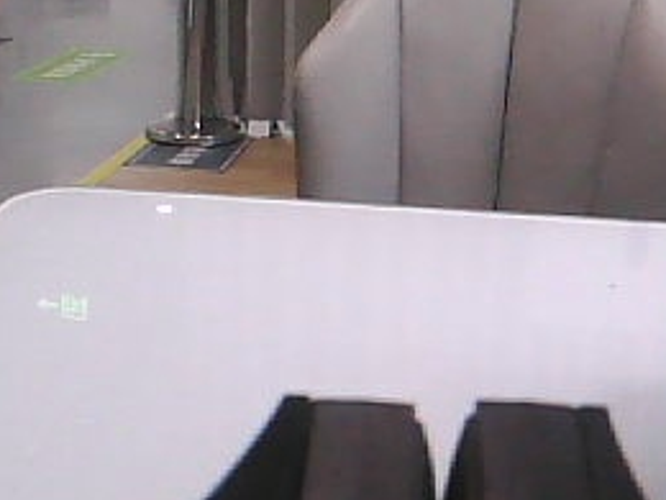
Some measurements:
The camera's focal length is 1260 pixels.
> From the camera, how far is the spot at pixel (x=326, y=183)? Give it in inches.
52.2 inches.
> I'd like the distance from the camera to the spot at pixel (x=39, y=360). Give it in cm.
68.4 centimeters.
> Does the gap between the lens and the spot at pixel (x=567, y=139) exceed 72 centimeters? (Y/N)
Y.
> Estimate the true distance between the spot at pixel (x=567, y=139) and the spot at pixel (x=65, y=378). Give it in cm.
76.2 centimeters.
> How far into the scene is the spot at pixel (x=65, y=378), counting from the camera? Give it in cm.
66.4 centimeters.
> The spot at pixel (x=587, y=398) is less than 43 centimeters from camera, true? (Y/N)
N.
